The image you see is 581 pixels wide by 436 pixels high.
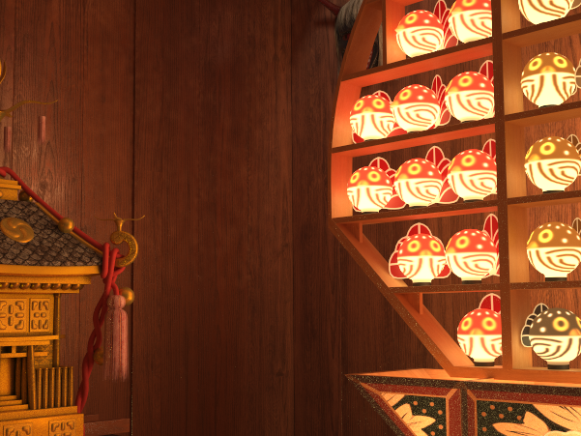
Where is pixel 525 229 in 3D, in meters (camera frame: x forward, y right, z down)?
(2.27, 0.63, 0.03)

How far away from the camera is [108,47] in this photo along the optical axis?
10.1 ft

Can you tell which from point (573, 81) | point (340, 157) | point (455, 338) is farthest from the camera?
point (455, 338)

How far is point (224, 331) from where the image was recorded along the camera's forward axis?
333 cm

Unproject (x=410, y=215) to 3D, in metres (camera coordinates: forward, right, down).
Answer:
(2.44, 0.34, -0.01)

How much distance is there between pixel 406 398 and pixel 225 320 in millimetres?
1234

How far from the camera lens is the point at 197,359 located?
3.23 meters

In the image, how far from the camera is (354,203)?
2601 mm

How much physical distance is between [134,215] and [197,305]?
0.44 metres

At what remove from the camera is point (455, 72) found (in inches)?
123

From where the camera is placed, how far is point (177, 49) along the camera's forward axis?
328 cm

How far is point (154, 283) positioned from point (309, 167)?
0.89 m

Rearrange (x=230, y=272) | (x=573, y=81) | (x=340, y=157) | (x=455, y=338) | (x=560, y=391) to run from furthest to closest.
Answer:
(x=230, y=272)
(x=455, y=338)
(x=340, y=157)
(x=573, y=81)
(x=560, y=391)

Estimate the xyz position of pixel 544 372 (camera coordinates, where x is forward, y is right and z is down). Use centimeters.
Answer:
(210, 63, 38)

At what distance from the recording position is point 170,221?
3.19m

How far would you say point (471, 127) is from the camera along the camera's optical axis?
231cm

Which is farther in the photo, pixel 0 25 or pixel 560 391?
pixel 0 25

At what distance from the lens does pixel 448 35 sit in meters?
2.51

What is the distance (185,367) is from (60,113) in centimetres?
103

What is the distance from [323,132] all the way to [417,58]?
3.71 feet

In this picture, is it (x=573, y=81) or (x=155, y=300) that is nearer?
(x=573, y=81)

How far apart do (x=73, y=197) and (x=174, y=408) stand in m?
0.86

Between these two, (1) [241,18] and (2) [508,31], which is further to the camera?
(1) [241,18]
